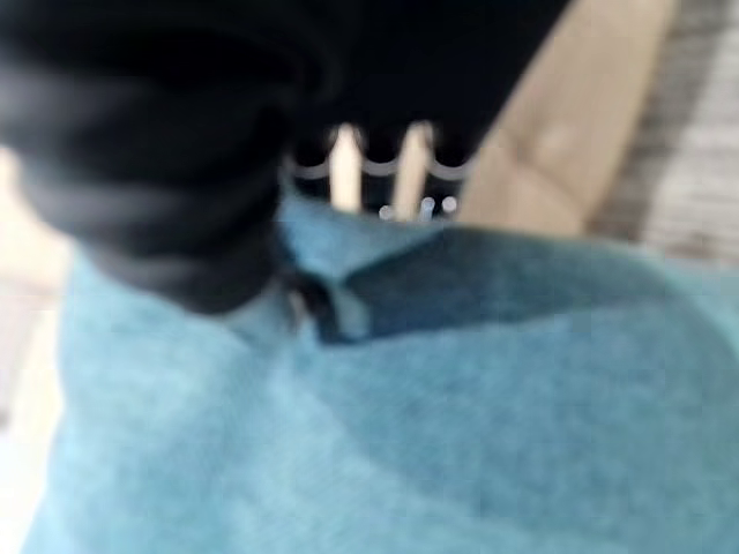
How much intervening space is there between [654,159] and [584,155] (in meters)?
0.14

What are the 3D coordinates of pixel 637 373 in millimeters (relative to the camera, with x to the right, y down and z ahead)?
(86, 24, 110)

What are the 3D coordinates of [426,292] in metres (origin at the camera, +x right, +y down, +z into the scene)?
(0.024, -0.001, 0.117)

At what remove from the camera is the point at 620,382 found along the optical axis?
0.362 feet

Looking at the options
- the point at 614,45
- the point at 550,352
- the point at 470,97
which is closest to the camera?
the point at 470,97

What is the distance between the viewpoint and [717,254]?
1.269ft

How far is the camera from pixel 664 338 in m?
0.11

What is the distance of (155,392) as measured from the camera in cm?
13.2

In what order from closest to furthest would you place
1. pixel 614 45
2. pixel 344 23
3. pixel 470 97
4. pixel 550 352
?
pixel 344 23, pixel 470 97, pixel 550 352, pixel 614 45

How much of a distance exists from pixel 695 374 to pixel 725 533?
0.04 metres

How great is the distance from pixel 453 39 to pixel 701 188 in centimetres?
51.1

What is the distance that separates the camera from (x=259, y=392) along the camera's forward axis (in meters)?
0.12

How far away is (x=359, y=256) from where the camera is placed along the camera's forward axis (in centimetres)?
11.9

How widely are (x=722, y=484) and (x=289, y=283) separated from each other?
0.449 ft

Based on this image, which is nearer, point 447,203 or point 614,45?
point 447,203

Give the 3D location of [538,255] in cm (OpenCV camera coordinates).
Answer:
(6.1, -1.3, 11.9)

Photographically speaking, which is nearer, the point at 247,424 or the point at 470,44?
the point at 470,44

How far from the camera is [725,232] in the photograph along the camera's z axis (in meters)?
0.39

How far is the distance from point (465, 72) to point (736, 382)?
0.12m

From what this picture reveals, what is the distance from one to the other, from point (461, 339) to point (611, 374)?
45 millimetres

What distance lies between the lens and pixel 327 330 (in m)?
0.12

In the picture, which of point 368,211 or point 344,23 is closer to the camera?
point 344,23

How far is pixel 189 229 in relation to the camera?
0.06m
